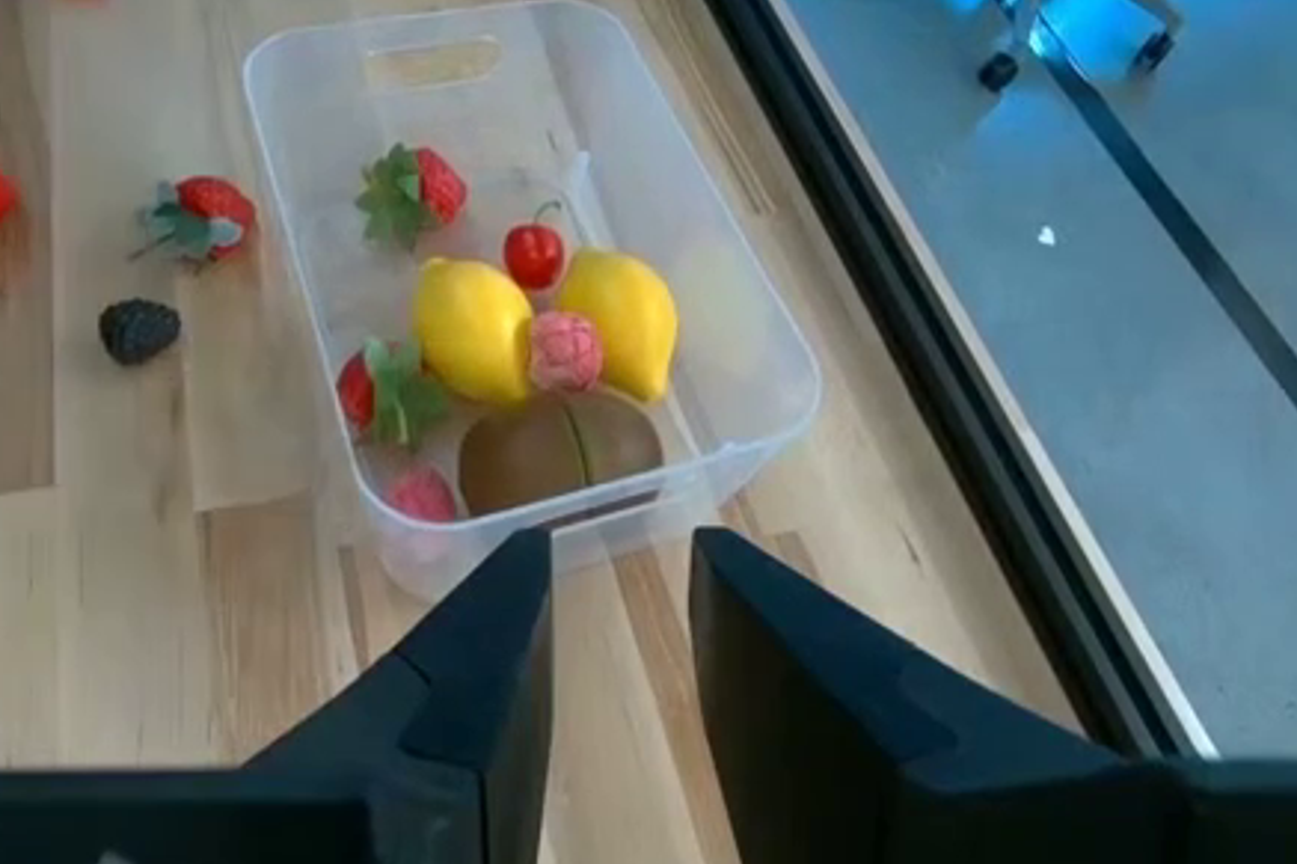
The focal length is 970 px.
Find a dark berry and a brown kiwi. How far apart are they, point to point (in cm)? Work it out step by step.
Dark berry: at (135, 328), depth: about 33.5 cm
Brown kiwi: at (541, 455), depth: about 30.1 cm
Gap across the image: about 14.8 cm
Depth gap = 33.5 - 30.1 = 3.4 cm
Straight-line distance = sqrt(gap across the image^2 + depth gap^2) = sqrt(14.8^2 + 3.4^2) = 15.2 cm
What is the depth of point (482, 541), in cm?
26.9
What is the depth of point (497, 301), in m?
0.325
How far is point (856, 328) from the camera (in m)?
0.396
